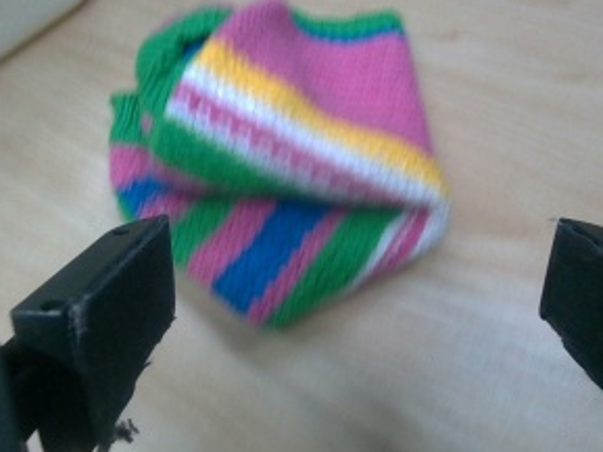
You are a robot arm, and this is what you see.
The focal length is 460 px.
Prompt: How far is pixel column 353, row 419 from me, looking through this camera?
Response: The z-distance from the camera to pixel column 353, row 419 is 5.6 inches.

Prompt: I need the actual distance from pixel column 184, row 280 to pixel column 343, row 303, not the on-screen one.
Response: A string stretched from pixel column 184, row 280 to pixel column 343, row 303 would measure 2.3 inches.

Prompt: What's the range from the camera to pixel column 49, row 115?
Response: The depth at pixel column 49, row 115 is 8.1 inches.

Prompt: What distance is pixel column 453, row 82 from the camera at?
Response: The depth at pixel column 453, row 82 is 8.8 inches.

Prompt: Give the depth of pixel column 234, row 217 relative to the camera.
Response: From where the picture was taken, pixel column 234, row 217 is about 6.5 inches away.

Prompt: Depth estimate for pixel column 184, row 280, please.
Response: The camera's distance to pixel column 184, row 280 comes out to 6.5 inches.

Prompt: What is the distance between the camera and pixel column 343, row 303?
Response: Pixel column 343, row 303 sits 6.4 inches from the camera.

